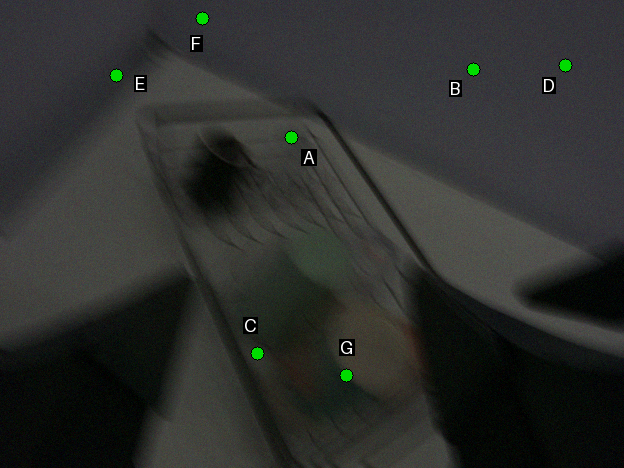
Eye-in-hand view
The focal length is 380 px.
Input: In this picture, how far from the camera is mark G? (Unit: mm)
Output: 277 mm.
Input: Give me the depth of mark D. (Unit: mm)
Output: 592 mm.
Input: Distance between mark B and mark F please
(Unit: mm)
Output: 454 mm.
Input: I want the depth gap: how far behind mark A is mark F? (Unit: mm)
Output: 118 mm.
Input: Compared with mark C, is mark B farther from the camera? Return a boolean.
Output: True
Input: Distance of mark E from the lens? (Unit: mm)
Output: 576 mm.
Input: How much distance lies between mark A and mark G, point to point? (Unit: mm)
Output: 328 mm.
